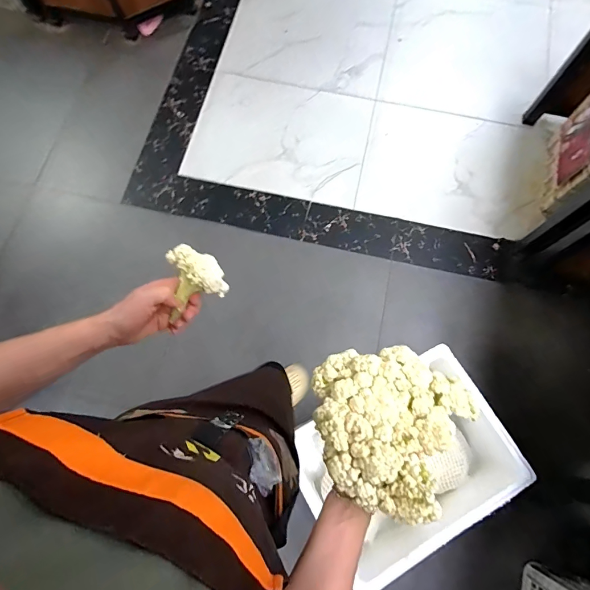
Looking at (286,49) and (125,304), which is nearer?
(125,304)

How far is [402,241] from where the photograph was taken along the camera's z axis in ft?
5.345

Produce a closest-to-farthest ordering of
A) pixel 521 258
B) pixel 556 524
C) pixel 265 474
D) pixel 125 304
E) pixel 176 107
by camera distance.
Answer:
pixel 125 304 → pixel 265 474 → pixel 556 524 → pixel 521 258 → pixel 176 107

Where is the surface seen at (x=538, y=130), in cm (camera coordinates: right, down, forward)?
(117.8, -79.5, 182.4)

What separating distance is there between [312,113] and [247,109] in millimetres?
319

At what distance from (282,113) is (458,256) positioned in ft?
3.522

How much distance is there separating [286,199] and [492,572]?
1.637m

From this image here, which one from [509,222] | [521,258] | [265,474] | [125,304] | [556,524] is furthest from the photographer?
[509,222]

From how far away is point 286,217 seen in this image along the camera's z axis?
5.424ft

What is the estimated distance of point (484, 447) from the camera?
1.244 metres

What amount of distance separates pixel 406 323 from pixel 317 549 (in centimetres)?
120.7

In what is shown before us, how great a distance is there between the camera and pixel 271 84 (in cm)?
187.8

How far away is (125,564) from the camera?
0.710ft

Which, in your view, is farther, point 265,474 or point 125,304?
point 265,474

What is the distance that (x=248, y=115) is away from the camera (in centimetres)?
183.7

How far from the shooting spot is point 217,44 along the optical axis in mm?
1974

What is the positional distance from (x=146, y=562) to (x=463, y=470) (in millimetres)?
1227

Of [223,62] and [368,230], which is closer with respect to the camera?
[368,230]

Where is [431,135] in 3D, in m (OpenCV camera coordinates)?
(0.665, -0.773, 1.831)

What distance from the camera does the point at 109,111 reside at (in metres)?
2.035

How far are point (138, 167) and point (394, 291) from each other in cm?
131.6

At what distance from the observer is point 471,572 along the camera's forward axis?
138.9 centimetres

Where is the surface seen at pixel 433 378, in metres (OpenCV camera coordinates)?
(0.177, 0.107, 0.483)
